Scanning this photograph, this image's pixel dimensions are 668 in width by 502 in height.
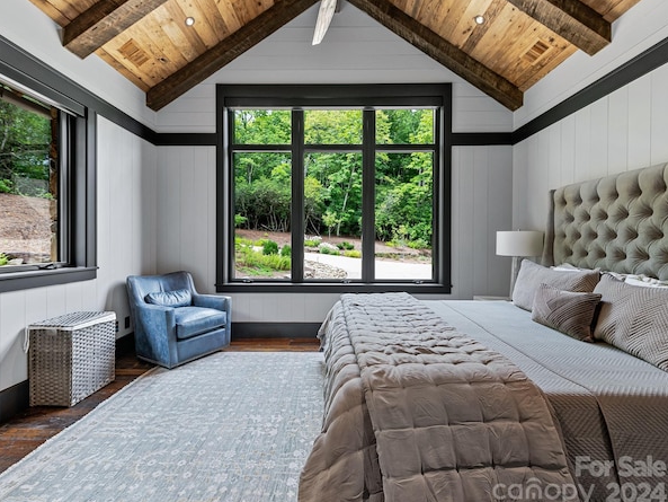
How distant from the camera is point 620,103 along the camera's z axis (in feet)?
8.96

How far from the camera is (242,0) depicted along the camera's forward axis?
3.76 metres

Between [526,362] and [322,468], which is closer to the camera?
[322,468]

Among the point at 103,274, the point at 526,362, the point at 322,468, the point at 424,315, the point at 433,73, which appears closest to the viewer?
the point at 322,468

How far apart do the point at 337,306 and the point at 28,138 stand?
262 centimetres

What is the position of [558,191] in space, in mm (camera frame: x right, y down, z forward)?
(1950, -519, 3332)

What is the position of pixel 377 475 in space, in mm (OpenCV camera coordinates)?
(142, 727, 1235)

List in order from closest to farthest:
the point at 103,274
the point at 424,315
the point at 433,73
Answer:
the point at 424,315 < the point at 103,274 < the point at 433,73

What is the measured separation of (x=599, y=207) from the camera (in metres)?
2.74

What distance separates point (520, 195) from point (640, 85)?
178cm

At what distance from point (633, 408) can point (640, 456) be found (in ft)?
0.47

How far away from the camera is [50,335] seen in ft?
8.52

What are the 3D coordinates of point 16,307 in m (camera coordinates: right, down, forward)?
(-2.10, 0.37, 2.50)

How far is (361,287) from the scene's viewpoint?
4428mm

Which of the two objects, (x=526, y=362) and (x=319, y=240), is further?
(x=319, y=240)

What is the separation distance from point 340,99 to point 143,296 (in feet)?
9.72

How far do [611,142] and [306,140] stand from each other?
9.68 feet

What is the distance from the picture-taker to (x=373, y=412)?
1252 millimetres

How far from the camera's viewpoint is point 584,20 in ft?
9.17

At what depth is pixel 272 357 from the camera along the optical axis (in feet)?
12.0

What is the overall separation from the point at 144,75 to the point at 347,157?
2323 millimetres

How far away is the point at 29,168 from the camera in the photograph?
9.32ft

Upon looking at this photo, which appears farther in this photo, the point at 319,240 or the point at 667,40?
the point at 319,240
